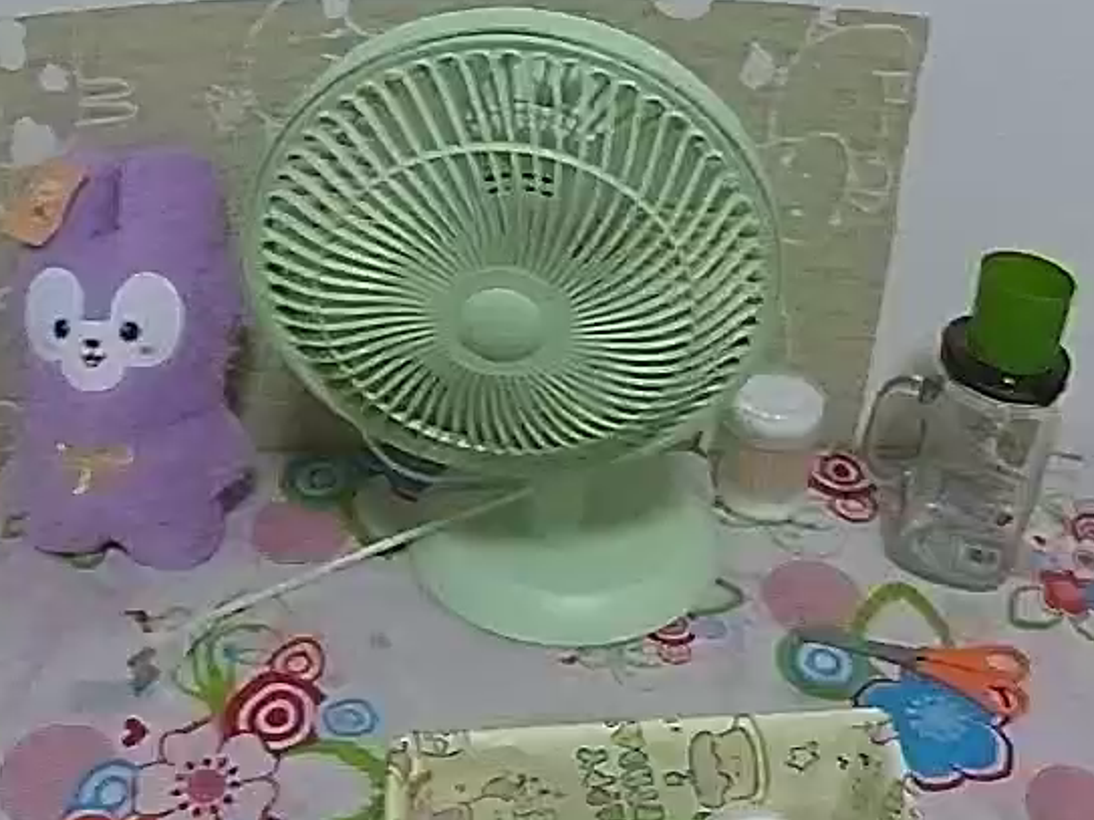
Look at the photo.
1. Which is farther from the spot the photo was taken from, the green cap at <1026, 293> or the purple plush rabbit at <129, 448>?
the purple plush rabbit
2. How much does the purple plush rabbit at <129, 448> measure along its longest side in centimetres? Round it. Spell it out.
twenty-two centimetres
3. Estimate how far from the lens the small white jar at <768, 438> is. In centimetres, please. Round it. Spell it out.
sixty-eight centimetres
